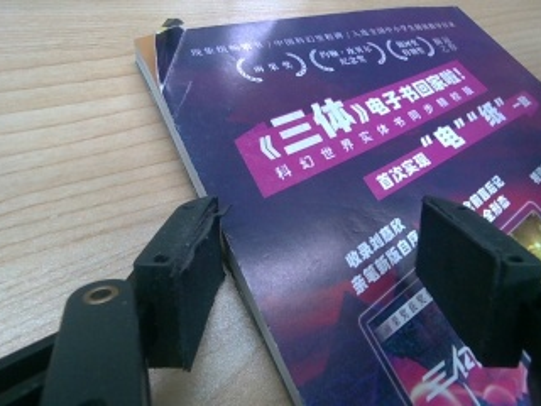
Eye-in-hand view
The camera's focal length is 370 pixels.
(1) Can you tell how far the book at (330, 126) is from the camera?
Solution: 5.3 inches
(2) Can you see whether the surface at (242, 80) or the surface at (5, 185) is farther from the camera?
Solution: the surface at (242, 80)
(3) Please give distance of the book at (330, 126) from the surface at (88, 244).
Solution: 3.5 inches
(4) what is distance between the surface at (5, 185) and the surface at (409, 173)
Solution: 5.2 inches
